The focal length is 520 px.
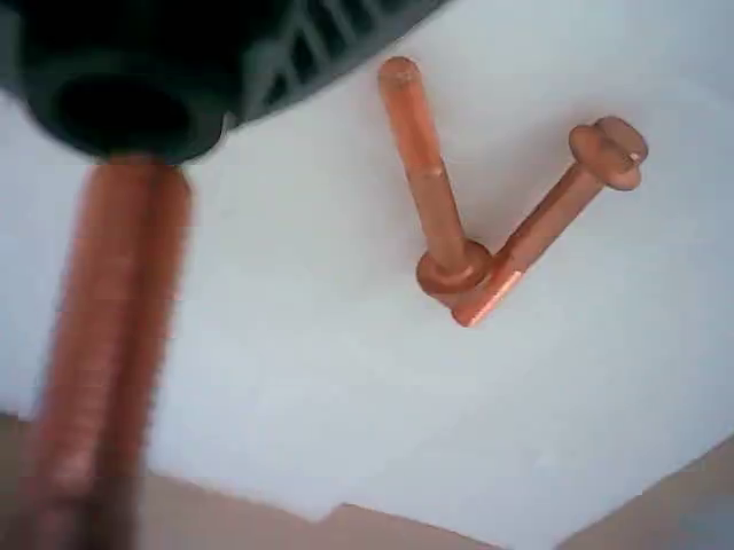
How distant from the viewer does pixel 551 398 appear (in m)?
0.226

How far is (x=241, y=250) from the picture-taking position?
144 mm

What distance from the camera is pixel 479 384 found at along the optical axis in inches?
8.61

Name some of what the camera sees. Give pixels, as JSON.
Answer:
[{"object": "black sleeve", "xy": [116, 103]}]

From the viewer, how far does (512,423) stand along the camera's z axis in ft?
0.763

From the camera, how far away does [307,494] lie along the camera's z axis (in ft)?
0.729

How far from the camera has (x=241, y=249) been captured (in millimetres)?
144

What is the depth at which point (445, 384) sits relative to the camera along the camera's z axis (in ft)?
0.710

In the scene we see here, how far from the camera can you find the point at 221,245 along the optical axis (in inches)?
5.60
